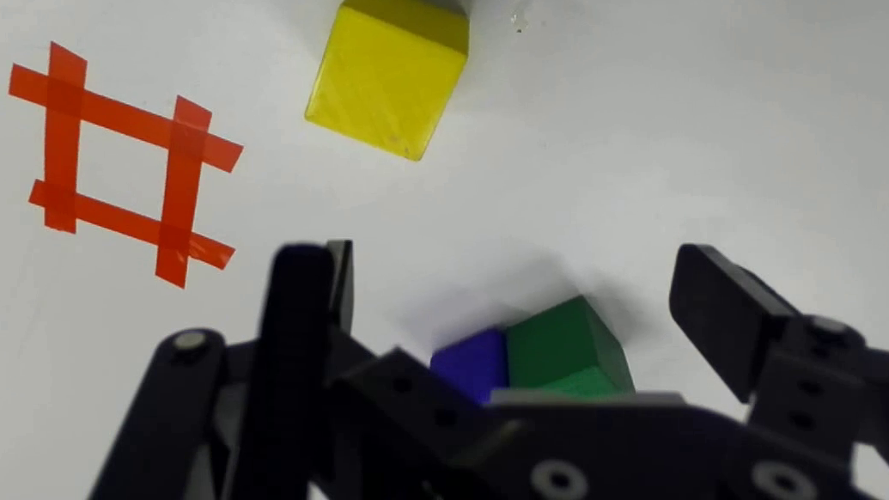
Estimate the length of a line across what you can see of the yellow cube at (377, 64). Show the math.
Physical size ≈ 4.9 cm
Edge pixels: (327, 45), (450, 93)
Size in the image = sqrt((450 - 327)^2 + (93 - 45)^2) = 132 px
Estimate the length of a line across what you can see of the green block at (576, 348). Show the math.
Physical size ≈ 6.2 cm
Edge pixels: (507, 358), (619, 342)
Size in the image = sqrt((619 - 507)^2 + (358 - 342)^2) = 113 px
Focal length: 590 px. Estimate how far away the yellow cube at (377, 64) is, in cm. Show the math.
Depth = focal length * physical size / size in the image = 590 * 4.9 / 132 = 21.9 cm
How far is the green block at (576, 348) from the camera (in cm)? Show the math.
Depth = focal length * physical size / size in the image = 590 * 6.2 / 113 = 32.4 cm
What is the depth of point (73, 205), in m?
0.334
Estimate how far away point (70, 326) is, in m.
0.388
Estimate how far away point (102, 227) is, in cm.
34.0
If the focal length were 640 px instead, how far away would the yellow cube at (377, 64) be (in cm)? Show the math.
Depth = focal length * physical size / size in the image = 640 * 4.9 / 132 = 23.8 cm
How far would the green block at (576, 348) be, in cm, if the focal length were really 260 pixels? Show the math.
Depth = focal length * physical size / size in the image = 260 * 6.2 / 113 = 14.3 cm
